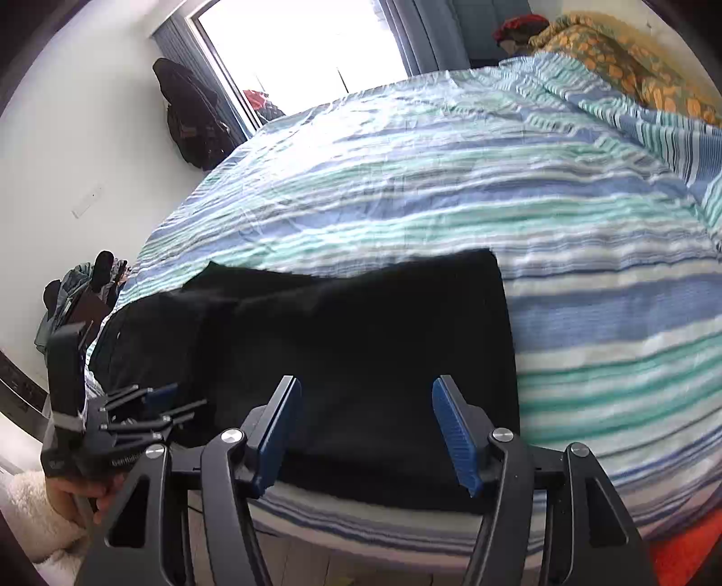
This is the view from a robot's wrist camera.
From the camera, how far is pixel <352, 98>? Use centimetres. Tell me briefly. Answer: The range from the camera to pixel <352, 98> is 119.6 centimetres.
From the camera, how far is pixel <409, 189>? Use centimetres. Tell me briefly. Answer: The range from the camera to pixel <409, 189> is 35.7 centimetres.
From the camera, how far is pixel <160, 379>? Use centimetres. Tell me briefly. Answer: The range from the camera to pixel <160, 379> is 26.3 centimetres.
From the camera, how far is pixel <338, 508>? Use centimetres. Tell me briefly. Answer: The range from the camera to pixel <338, 508> is 13.9 centimetres.
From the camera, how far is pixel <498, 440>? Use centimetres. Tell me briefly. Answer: The range from the camera to pixel <498, 440> is 7.0 centimetres.
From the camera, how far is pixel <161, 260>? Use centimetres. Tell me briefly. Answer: The range from the camera to pixel <161, 260> is 60.8 centimetres.
